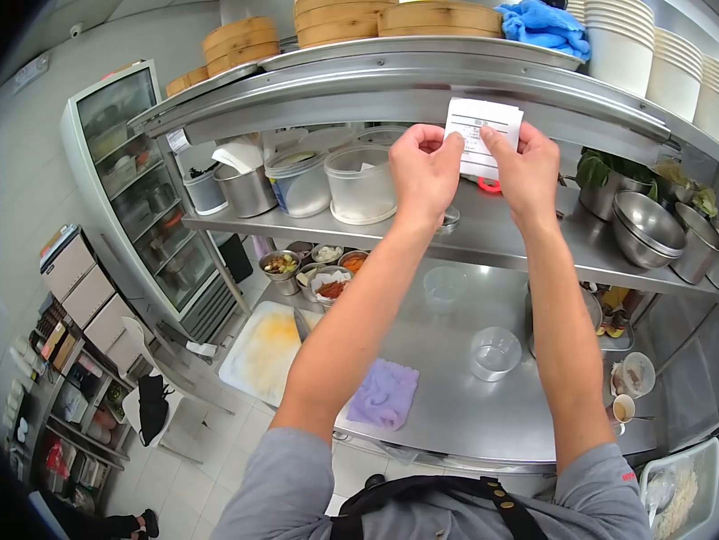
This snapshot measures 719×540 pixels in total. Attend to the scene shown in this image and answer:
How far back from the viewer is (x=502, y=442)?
56.1 cm

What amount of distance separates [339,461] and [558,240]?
1.509m

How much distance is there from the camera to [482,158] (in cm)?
26.2

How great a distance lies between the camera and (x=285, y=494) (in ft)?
0.577

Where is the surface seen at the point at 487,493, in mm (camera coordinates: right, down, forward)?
(149, 281, 234)

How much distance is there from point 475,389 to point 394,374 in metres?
0.261

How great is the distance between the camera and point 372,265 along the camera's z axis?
0.263 meters

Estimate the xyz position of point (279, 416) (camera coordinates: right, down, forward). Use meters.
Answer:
(-0.089, 0.158, 0.262)

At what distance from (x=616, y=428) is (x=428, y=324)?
0.714 m

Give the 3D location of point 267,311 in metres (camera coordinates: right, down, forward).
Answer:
(-0.327, 0.146, 0.939)

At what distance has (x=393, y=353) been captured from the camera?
89.6cm

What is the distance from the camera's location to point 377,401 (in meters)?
0.672

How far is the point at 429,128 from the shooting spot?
0.878 ft

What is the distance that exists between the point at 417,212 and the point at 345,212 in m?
0.263

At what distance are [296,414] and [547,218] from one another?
0.317 m

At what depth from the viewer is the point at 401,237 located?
0.249 metres

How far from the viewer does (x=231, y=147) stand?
0.450 meters

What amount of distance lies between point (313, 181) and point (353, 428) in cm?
60.0
